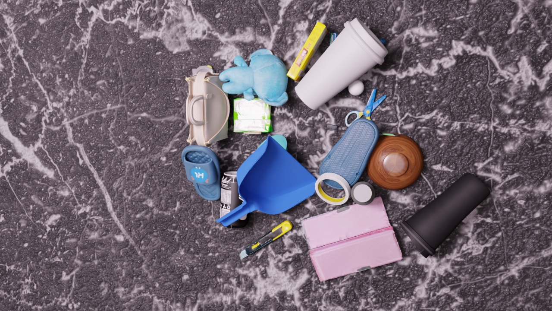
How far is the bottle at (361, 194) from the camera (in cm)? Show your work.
Opposite edges: (350, 193), (375, 193)
True size across the line of sight ≈ 6.2 cm
Size in the image = 375 - 350 = 25 px
Focal length ≈ 400 px
Distance = focal length * true size / size in the image = 400 * 6.2 / 25 = 99.2 cm
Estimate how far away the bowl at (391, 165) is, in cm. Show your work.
Opposite edges: (367, 164), (423, 164)
True size across the line of sight ≈ 14.0 cm
Size in the image = 423 - 367 = 56 px
Distance = focal length * true size / size in the image = 400 * 14.0 / 56 = 100.0 cm
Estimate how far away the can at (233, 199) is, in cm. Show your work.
Opposite edges: (224, 172), (238, 227)
True size across the line of sight ≈ 15.9 cm
Size in the image = sqrt((238 - 224)^2 + (227 - 172)^2) = 57 px
Distance = focal length * true size / size in the image = 400 * 15.9 / 57 = 111.6 cm
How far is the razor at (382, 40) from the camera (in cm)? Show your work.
Opposite edges: (329, 39), (385, 40)
True size across the line of sight ≈ 14.4 cm
Size in the image = sqrt((385 - 329)^2 + (40 - 39)^2) = 56 px
Distance = focal length * true size / size in the image = 400 * 14.4 / 56 = 102.9 cm
